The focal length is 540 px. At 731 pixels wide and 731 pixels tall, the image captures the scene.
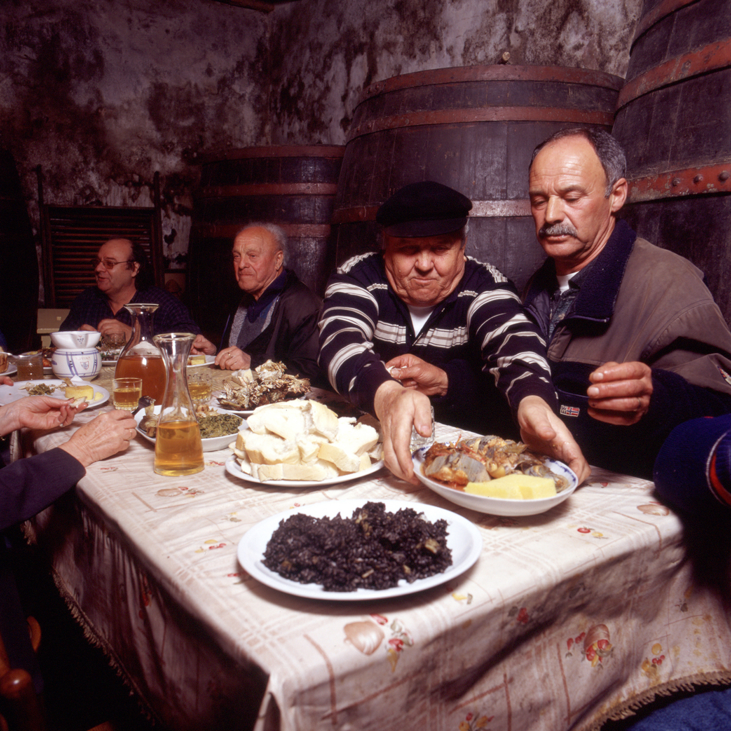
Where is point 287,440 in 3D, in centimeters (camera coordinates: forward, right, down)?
(114, -17, 16)

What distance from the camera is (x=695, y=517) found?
1.02 m

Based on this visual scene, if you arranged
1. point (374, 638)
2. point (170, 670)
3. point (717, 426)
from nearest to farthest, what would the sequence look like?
point (374, 638), point (170, 670), point (717, 426)

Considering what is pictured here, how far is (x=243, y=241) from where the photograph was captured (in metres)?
3.39

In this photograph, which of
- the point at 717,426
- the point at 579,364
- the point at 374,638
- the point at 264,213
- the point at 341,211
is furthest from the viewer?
the point at 264,213

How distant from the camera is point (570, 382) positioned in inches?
69.4

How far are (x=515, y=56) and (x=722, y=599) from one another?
3.72 m

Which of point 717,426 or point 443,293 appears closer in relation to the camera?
point 717,426

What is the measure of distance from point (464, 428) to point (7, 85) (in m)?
5.20

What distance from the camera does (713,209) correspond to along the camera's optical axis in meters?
1.81

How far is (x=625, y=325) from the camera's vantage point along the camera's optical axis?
1758 millimetres

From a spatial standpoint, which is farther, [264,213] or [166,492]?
[264,213]

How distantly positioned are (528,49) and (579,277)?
2527mm

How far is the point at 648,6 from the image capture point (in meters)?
2.21

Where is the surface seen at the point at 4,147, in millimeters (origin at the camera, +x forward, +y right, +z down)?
(4895, -3280, -1982)

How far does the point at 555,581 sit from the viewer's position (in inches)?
31.9

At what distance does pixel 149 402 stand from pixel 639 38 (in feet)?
7.85

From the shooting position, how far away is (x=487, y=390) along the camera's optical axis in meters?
2.13

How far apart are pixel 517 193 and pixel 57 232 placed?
4.53 meters

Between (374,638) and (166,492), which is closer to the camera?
(374,638)

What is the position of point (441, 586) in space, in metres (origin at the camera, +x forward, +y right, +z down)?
(0.77, 0.11, 0.32)

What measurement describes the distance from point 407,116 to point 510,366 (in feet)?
5.60

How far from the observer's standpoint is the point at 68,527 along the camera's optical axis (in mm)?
1253
